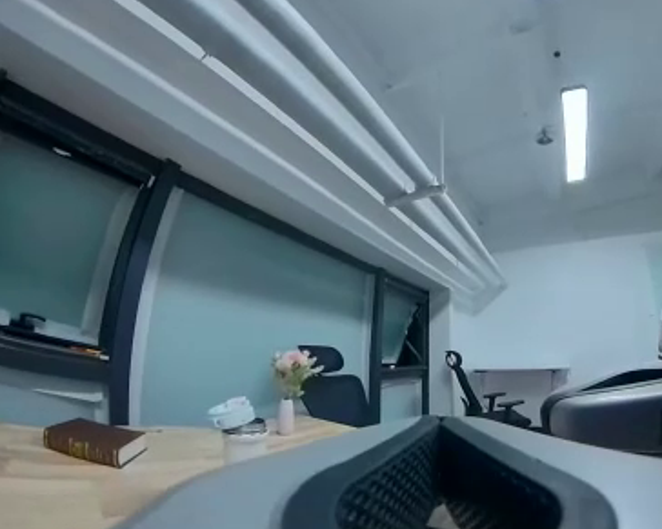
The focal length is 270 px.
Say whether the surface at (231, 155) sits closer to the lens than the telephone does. I don't see any telephone in this image.
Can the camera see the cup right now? Yes.
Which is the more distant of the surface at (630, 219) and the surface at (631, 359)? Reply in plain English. The surface at (630, 219) is the more distant one.
